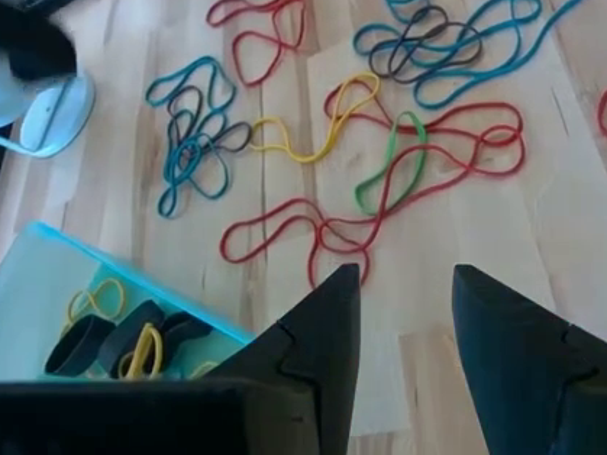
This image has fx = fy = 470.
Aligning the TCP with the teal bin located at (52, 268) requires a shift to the left.
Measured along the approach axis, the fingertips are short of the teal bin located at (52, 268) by 23.4 cm.
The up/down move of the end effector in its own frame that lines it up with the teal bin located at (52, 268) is 12.1 cm down.
